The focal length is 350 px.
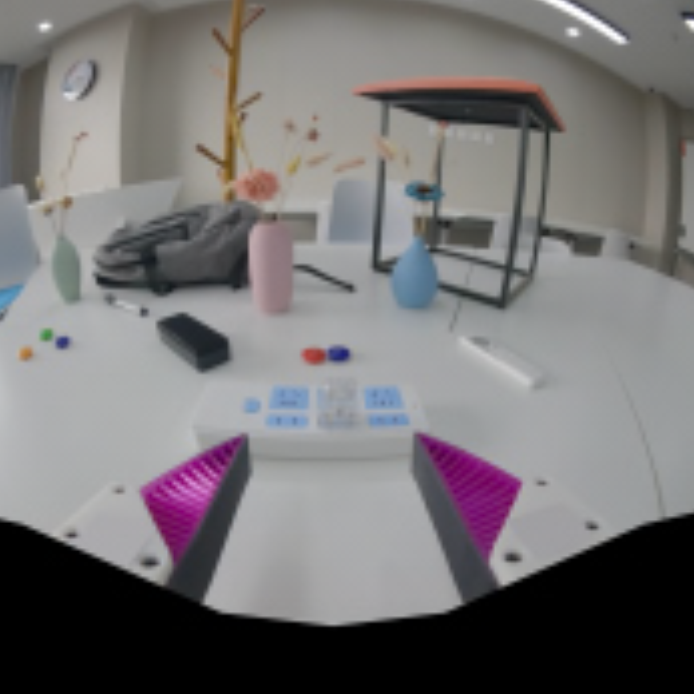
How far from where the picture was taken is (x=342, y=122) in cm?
238.7

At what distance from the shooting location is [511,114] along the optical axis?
0.58 m

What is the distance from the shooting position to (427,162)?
8.431ft

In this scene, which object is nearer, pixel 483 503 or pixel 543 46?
pixel 483 503

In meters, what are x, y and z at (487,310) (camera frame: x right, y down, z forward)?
(0.281, -0.067, 0.661)

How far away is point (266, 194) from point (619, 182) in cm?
409.5

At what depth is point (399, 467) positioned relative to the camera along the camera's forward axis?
0.30 m

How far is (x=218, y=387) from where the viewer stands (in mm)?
342

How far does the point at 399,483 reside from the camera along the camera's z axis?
0.926 feet

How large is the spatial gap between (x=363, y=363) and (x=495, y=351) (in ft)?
0.63

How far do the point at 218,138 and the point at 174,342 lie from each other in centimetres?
263.5

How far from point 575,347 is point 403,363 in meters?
0.33

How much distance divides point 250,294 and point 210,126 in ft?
8.08

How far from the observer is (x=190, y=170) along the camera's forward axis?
7.959 ft

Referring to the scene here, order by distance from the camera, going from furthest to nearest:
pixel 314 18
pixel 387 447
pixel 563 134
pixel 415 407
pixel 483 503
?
1. pixel 563 134
2. pixel 314 18
3. pixel 415 407
4. pixel 387 447
5. pixel 483 503

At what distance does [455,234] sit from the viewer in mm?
2787

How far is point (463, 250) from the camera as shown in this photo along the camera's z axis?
3.670ft

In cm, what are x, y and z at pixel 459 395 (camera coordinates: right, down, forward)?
(13.4, 6.0, 40.4)

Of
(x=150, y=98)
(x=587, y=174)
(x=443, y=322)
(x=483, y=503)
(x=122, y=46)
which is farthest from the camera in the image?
(x=587, y=174)

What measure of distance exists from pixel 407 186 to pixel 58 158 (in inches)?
119.26

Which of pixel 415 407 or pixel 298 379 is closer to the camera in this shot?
pixel 415 407

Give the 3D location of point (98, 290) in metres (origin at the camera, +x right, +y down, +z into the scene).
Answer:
(-0.587, -0.116, 0.670)

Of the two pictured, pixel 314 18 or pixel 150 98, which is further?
pixel 150 98
